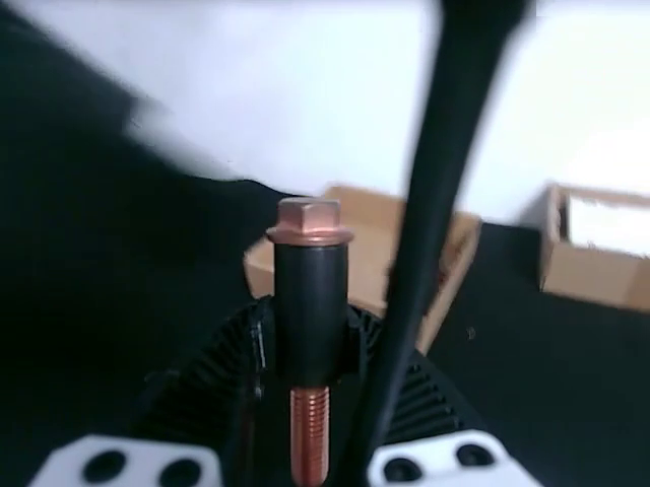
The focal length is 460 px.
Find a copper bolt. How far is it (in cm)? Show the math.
Location: (310, 403)
Endpoints: (290, 437), (328, 437)
Size in pixels = 328 - 290 = 38 px
Physical size: about 1.0 cm
Distance from the camera = focal length * physical size / size in pixels = 460 * 1.0 / 38 = 12.1 cm
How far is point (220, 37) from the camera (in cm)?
49.2
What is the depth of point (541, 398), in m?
0.296
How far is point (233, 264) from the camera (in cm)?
43.5
